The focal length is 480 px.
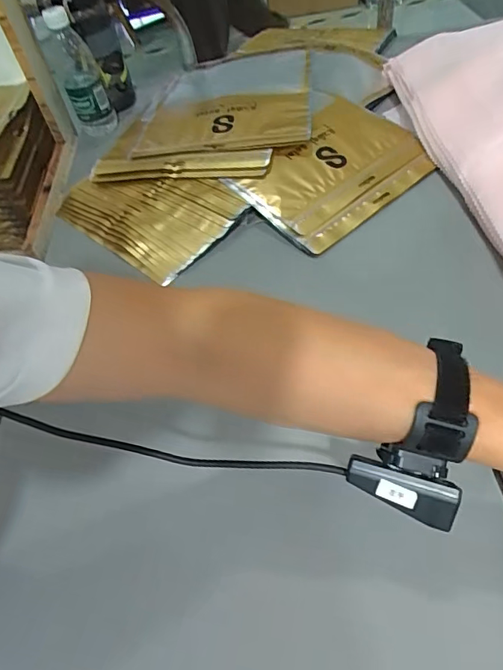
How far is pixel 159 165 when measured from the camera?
0.627m

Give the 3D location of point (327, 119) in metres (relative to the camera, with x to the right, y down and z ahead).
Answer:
(0.103, -0.293, 0.651)

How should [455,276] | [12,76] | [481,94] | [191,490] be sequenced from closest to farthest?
[191,490]
[455,276]
[481,94]
[12,76]

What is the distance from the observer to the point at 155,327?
26.8cm

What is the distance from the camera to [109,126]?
0.782 meters

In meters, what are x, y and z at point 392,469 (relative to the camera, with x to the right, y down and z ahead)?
(0.089, 0.085, 0.304)

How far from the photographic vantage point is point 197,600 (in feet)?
1.138

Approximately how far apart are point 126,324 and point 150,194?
396mm

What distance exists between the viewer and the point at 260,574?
0.349 metres

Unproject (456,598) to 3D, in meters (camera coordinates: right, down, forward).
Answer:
(0.134, 0.172, 0.314)

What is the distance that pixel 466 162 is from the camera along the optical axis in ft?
1.842

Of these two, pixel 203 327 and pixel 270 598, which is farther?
pixel 270 598

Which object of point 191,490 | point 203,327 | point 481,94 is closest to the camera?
point 203,327

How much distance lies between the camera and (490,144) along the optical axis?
21.06 inches

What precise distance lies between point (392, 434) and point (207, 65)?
2.616ft

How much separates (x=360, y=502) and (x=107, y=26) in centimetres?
77.7

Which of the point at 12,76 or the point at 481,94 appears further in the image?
the point at 12,76

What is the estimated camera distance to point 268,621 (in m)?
0.334

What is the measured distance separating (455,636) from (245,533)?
152 millimetres

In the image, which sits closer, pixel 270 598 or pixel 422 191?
pixel 270 598

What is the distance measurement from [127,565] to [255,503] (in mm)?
107

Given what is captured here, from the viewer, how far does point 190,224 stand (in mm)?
576

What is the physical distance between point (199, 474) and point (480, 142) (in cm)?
48.0
